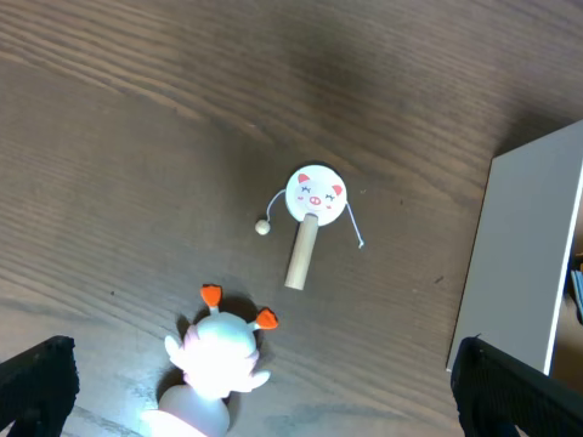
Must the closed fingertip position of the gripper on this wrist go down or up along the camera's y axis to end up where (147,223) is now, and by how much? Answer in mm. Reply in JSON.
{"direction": "up", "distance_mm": 29}

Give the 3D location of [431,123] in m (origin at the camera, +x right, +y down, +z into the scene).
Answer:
(0.123, -0.084, 0.358)

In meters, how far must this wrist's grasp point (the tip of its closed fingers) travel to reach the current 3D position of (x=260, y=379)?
0.21

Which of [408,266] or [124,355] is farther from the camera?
[408,266]

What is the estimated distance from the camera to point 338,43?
0.36 metres

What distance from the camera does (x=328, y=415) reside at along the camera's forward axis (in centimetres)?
31.4

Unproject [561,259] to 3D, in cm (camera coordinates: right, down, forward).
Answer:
(16.1, 2.4, 24.8)

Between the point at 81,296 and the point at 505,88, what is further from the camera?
the point at 505,88

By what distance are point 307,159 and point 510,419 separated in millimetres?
280

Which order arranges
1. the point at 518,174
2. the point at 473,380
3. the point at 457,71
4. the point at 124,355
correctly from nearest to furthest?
the point at 473,380
the point at 124,355
the point at 518,174
the point at 457,71

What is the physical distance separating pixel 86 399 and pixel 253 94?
281 mm

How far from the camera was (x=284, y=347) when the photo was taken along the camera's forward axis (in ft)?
1.03

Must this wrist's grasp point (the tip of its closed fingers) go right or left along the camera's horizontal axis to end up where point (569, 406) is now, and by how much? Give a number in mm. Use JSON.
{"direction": "right", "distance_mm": 53}

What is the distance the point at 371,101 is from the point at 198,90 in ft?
0.49

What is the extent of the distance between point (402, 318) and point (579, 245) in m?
0.17

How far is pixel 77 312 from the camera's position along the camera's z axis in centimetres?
29.6

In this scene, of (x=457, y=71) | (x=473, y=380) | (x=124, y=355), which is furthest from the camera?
(x=457, y=71)

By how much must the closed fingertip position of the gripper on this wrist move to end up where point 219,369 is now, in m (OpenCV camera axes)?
(-0.041, 0.069, 0.170)

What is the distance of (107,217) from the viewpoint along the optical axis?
1.012ft

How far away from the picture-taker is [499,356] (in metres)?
0.08

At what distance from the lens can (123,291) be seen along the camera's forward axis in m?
0.30

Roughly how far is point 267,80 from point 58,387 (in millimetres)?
303

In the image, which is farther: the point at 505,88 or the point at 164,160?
the point at 505,88

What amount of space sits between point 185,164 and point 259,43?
12.7 cm

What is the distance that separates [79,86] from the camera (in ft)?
1.05

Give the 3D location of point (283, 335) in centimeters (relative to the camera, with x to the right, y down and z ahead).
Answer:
(-0.7, 9.4, 31.7)

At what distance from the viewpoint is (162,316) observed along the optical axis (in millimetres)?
305
